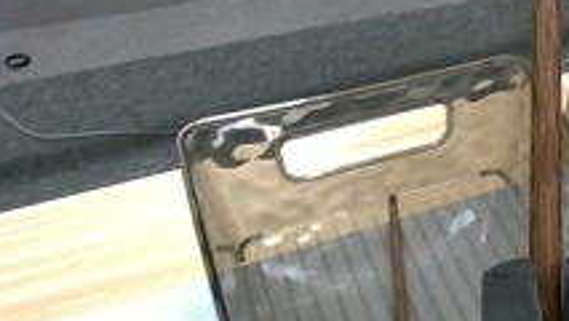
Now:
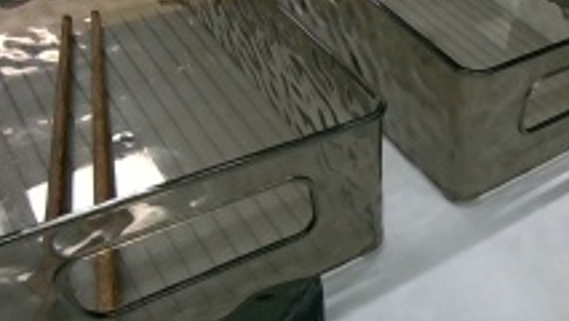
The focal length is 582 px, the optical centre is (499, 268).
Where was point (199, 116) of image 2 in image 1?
out of view
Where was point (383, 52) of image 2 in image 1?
out of view
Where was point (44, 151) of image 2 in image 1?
out of view
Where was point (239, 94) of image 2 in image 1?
out of view
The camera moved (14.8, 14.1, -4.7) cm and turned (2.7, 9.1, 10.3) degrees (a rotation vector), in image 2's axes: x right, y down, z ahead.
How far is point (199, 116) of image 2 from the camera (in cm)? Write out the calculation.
In image 1: out of view, so can't triangulate
Estimated depth: about 30.8 cm
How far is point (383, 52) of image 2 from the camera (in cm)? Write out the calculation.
In image 1: out of view, so can't triangulate
Estimated depth: about 27.6 cm
